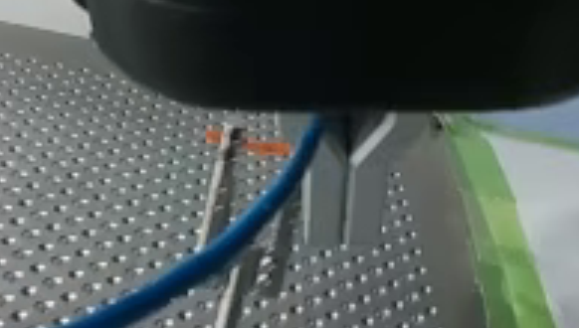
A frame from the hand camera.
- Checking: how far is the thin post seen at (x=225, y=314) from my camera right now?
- 12.8 inches.
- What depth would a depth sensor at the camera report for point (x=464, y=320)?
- 20.4 inches.
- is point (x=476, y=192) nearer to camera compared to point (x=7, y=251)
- Nope.
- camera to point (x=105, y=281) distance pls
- 18.8 inches.
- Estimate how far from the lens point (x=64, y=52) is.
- 28.4 inches.
